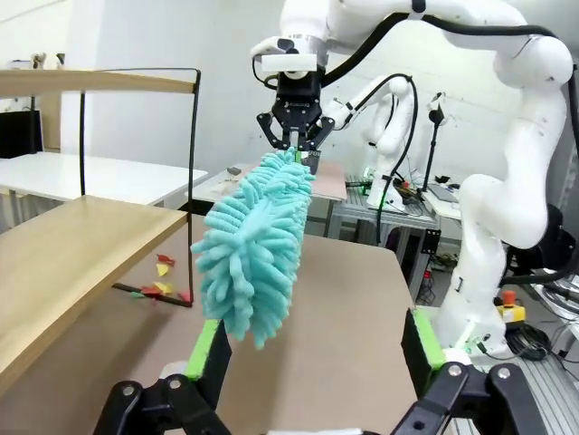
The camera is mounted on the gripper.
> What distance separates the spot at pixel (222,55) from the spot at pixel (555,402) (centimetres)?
334.4 cm.
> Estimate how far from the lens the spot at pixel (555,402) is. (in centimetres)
49.1 cm.
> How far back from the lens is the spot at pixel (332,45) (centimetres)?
49.4 cm.
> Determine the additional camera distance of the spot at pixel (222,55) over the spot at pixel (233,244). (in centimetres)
257.2 cm.
